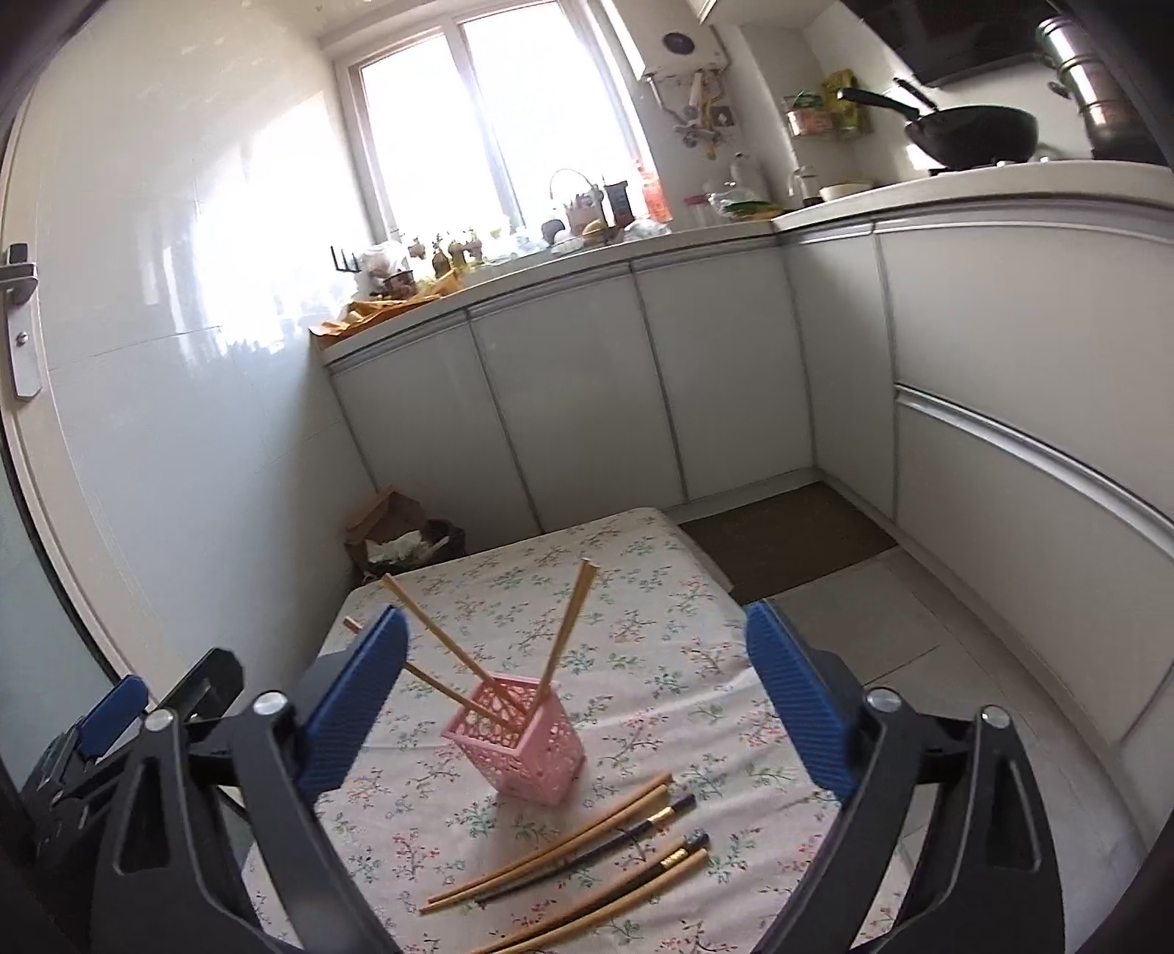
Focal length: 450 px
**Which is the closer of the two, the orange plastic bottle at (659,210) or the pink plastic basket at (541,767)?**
the pink plastic basket

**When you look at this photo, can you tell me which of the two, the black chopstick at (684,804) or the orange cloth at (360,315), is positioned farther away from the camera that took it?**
the orange cloth

